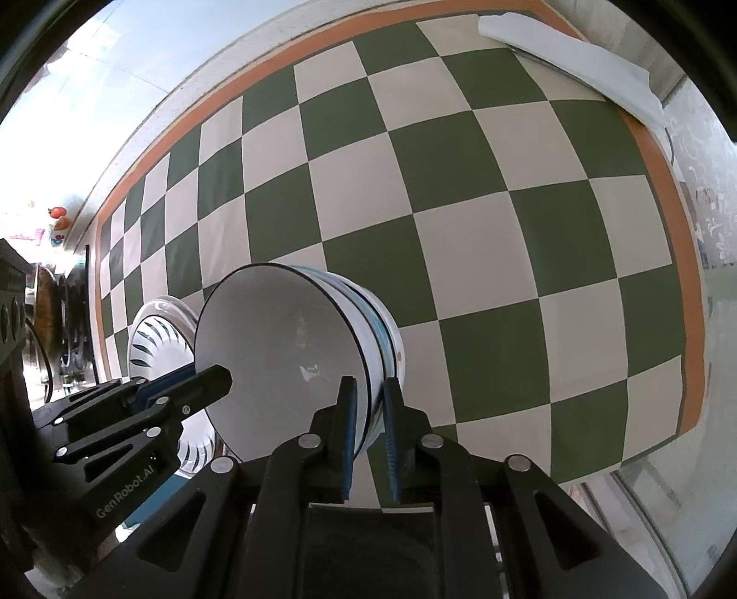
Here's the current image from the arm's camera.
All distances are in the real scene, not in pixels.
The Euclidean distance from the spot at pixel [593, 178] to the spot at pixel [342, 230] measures 8 inches.
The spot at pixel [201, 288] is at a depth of 11 inches.
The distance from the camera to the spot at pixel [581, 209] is 6 inches.
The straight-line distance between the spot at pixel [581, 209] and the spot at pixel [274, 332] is 9 inches.
